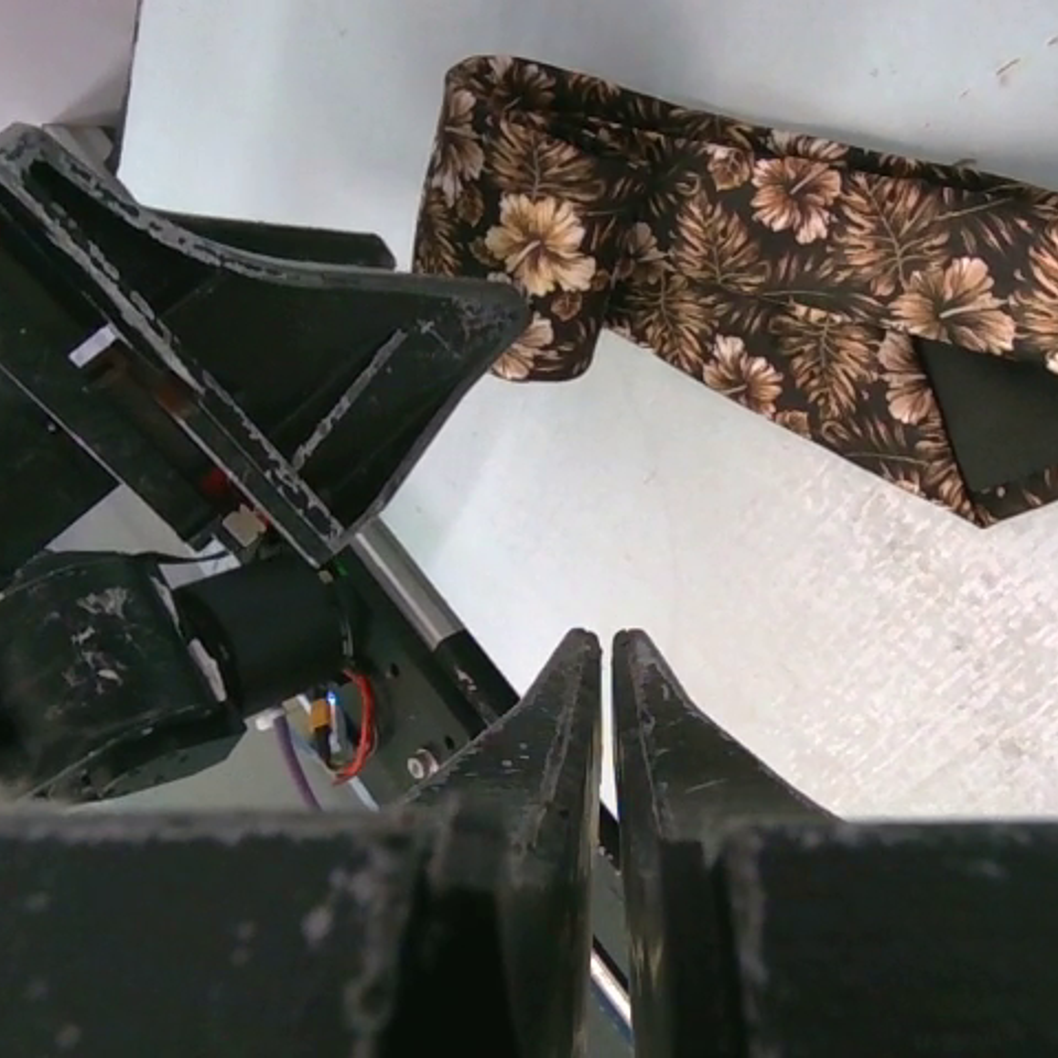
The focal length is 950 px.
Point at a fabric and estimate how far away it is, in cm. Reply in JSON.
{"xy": [966, 325], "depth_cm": 21.1}
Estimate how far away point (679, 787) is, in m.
0.082
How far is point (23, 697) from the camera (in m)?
0.324
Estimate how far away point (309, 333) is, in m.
0.205
